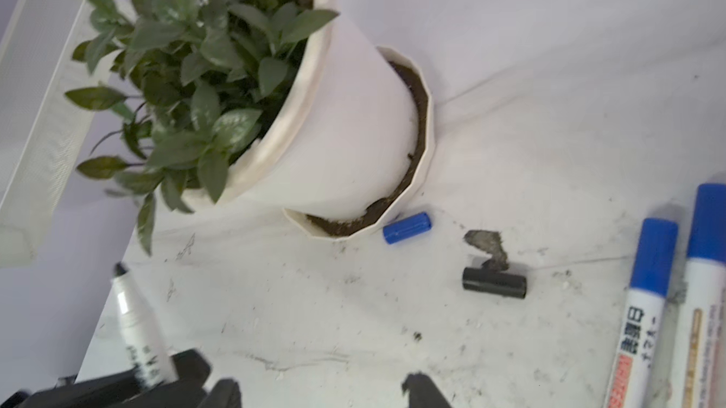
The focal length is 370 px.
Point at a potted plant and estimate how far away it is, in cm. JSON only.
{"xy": [309, 90], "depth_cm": 17.4}
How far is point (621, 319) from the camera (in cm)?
18.7
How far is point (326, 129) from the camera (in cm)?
20.3
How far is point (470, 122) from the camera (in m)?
0.266
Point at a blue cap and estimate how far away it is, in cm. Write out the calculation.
Pixel: (717, 197)
Opposite edges: (707, 258), (720, 183)
Size in pixels = sqrt((720 - 707)^2 + (258 - 183)^2) = 76 px
Real size: about 3.3 cm
Distance = focal length * real size / size in pixels = 370 * 3.3 / 76 = 16.1 cm
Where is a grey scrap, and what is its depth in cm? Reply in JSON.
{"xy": [485, 240], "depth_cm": 23.8}
